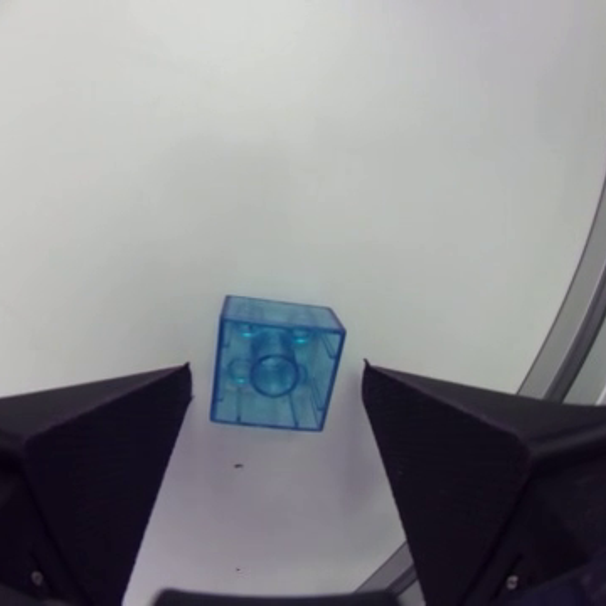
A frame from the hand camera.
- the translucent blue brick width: 3.4 cm.
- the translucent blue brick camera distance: 10.4 cm.
